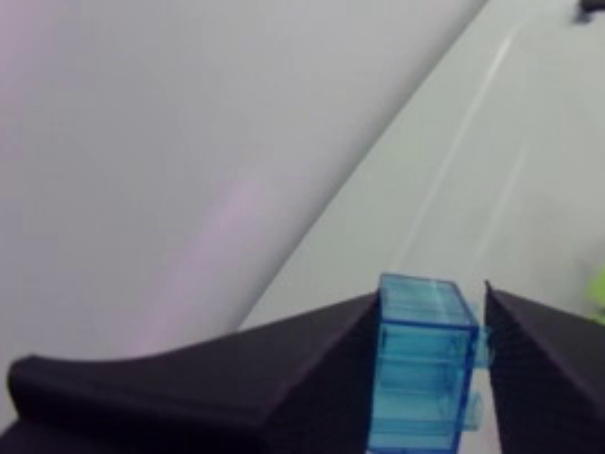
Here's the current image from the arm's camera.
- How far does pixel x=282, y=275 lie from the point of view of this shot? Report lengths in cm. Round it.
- ~58 centimetres
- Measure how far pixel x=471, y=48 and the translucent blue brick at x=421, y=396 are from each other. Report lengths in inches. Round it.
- ~20 inches
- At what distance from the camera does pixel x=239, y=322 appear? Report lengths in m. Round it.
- ~0.61 metres
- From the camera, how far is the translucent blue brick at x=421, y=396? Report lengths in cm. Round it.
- ~10 centimetres
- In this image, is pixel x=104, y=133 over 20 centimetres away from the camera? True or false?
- true
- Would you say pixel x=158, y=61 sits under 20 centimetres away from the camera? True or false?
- false
